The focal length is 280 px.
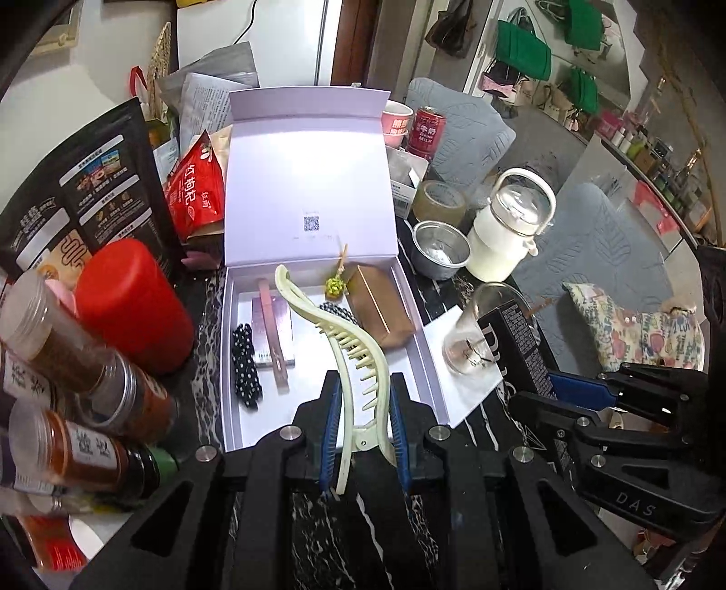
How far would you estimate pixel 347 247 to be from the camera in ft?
1.118

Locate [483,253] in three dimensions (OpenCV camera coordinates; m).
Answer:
(0.183, -0.080, 0.385)

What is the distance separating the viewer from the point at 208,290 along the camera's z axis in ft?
1.156

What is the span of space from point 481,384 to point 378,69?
3.612m

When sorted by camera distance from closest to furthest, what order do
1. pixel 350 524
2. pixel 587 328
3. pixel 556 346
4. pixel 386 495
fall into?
pixel 350 524 < pixel 386 495 < pixel 587 328 < pixel 556 346

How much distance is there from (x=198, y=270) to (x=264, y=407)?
0.765 ft

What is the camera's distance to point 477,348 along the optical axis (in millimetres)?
277

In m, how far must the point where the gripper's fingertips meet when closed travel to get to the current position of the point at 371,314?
0.191

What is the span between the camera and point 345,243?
33.9 cm

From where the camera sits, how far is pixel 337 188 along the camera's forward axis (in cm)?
33.7

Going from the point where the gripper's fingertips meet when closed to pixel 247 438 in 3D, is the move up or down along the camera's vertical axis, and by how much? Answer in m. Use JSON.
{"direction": "down", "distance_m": 0.107}

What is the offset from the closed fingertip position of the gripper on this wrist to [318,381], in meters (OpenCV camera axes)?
(-0.050, 0.051, 0.179)

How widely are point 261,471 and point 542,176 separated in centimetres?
214.6

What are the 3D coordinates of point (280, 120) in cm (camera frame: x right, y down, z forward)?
(-11.5, -26.4, 31.7)

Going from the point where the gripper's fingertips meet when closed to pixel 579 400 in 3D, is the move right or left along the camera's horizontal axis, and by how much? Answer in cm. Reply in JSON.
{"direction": "right", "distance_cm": 13.0}

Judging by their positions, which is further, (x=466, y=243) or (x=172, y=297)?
(x=466, y=243)

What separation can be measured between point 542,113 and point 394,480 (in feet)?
8.036

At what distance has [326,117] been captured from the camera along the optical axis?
0.333m

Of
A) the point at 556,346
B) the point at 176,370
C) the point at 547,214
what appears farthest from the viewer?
the point at 556,346

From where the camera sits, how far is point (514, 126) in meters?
1.545

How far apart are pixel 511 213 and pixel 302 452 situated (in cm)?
37.0

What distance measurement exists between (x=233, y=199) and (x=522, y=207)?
15.11 inches

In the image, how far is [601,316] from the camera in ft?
1.189

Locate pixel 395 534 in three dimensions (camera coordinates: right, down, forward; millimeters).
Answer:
(37, 248, 227)

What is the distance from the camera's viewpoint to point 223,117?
1.092ft

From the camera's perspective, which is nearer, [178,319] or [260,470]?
[260,470]

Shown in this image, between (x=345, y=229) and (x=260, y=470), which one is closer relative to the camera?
(x=260, y=470)
